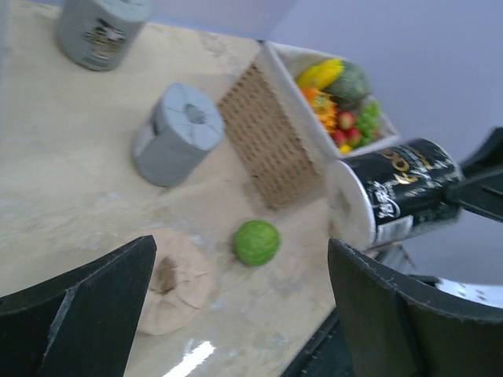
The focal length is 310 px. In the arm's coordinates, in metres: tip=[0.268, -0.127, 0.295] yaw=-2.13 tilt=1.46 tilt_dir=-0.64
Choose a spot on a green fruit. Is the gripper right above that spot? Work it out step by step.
Green fruit: pixel (257, 239)
Going straight down, the gripper lands at: (99, 329)
Offset right in the image ≈ 0.181 m
Offset up in the image ≈ 0.140 m
Image right, in the arm's axes = (cos(yaw), sin(yaw)) = (cos(-2.13), sin(-2.13)) = (-0.531, -0.848)
Image up, in the arm's axes = (-sin(yaw), cos(yaw)) = (0.848, -0.531)
Move = offset right × image right + offset up × image up = 0.181 × (-0.531, -0.848) + 0.140 × (0.848, -0.531) = (0.023, -0.228) m
New position = tip + move = (0.268, -0.127) + (0.023, -0.228) = (0.291, -0.355) m
Distance to move = √(0.023² + (-0.228)²) = 0.229 m
Lined up (within 0.02 m)? 0.229 ≥ 0.02, so no
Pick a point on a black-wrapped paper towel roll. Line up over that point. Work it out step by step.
Black-wrapped paper towel roll: pixel (387, 199)
Going straight down, the gripper lands at: (99, 329)
Offset right in the image ≈ 0.163 m
Offset up in the image ≈ 0.088 m
Image right, in the arm's axes = (cos(yaw), sin(yaw)) = (cos(-2.13), sin(-2.13)) = (-0.531, -0.848)
Image up, in the arm's axes = (-sin(yaw), cos(yaw)) = (0.848, -0.531)
Move = offset right × image right + offset up × image up = 0.163 × (-0.531, -0.848) + 0.088 × (0.848, -0.531) = (-0.012, -0.185) m
New position = tip + move = (0.268, -0.127) + (-0.012, -0.185) = (0.256, -0.312) m
Distance to move = √((-0.012)² + (-0.185)²) = 0.185 m
Lined up before moving (within 0.02 m)? 0.185 ≥ 0.02, so no
